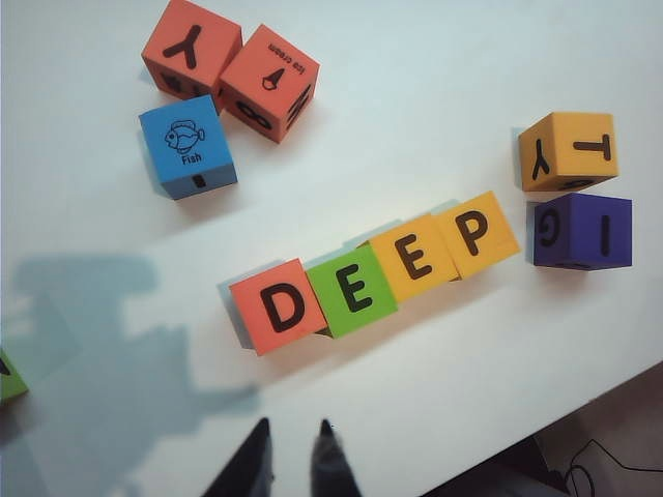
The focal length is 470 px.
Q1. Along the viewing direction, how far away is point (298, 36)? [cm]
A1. About 39.0cm.

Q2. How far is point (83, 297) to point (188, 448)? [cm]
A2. About 13.3cm.

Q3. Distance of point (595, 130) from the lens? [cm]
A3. About 36.3cm.

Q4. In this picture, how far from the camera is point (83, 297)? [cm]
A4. About 34.2cm.

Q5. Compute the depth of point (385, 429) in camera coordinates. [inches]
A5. About 14.2in.

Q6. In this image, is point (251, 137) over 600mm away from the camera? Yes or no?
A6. No.

